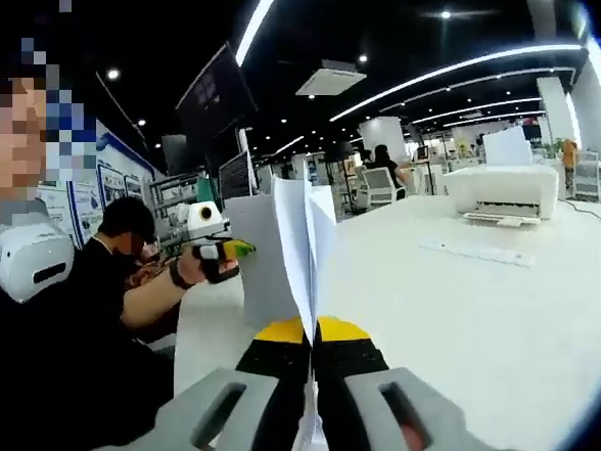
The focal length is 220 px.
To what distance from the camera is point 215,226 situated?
377 mm

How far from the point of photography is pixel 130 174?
288.4 centimetres

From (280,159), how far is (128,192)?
3673 millimetres

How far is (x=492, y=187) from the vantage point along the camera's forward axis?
45.6cm

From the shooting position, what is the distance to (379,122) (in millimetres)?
5117

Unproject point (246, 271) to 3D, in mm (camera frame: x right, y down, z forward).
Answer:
(-85, 72, 326)

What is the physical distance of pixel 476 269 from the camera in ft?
0.953

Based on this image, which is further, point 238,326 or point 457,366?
point 238,326

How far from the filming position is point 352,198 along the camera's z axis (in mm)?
4669

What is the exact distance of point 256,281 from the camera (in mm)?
316

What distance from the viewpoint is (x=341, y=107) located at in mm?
4640

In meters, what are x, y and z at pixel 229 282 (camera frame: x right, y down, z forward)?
(-0.193, 0.155, 0.547)

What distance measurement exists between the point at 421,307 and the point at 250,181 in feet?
2.444

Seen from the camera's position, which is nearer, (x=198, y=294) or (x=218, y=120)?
(x=198, y=294)

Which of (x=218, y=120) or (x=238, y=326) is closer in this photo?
(x=238, y=326)

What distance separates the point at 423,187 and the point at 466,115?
377.0cm

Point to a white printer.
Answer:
[499, 192]

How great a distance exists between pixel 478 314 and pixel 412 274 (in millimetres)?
170
